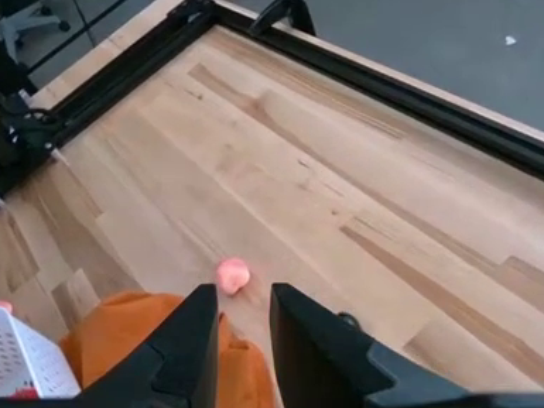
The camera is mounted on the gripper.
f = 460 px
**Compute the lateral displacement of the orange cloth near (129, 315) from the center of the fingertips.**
left: 7.9 cm

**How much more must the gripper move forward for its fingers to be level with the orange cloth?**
26.1 cm

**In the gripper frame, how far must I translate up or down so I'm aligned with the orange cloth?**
down: 16.7 cm

